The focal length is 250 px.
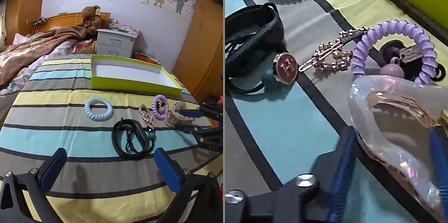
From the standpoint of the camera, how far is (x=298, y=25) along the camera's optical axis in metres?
0.18

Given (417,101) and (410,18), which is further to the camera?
(410,18)

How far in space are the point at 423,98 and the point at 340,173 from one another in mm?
55

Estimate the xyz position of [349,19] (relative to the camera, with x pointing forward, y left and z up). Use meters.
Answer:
(0.182, -0.009, 0.071)

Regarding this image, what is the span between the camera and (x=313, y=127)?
14.7 cm

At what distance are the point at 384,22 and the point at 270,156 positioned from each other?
0.350ft

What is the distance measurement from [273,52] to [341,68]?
52 mm

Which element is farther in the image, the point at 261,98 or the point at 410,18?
the point at 410,18

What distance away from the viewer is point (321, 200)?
7.9 cm

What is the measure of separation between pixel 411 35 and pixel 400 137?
0.203 feet

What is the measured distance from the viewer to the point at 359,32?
0.17 meters

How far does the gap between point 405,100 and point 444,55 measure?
0.07 m

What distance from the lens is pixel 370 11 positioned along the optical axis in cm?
18.4

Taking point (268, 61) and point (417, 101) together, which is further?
point (268, 61)

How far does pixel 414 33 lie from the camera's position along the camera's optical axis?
137mm

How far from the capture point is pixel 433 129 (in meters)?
0.11

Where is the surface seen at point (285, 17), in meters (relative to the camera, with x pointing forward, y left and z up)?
(0.187, 0.044, 0.075)

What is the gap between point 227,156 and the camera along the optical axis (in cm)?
14.1

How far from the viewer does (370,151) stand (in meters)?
0.10

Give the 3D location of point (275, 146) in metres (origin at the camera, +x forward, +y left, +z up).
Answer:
(0.143, 0.037, -0.021)

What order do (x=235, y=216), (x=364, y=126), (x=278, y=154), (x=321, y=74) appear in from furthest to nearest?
1. (x=321, y=74)
2. (x=278, y=154)
3. (x=364, y=126)
4. (x=235, y=216)

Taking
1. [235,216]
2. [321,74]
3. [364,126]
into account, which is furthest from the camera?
[321,74]

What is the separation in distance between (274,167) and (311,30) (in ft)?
0.34
